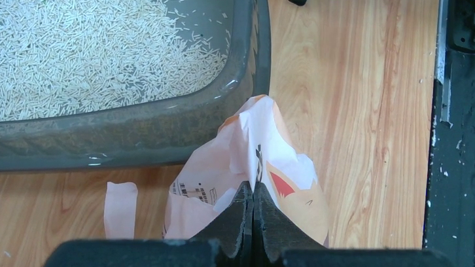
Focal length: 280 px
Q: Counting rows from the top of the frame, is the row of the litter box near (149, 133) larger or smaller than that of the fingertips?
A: smaller
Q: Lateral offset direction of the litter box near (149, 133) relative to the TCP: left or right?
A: left
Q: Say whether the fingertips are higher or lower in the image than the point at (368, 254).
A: higher
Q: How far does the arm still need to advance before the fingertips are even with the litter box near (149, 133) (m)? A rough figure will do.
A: 0.06 m
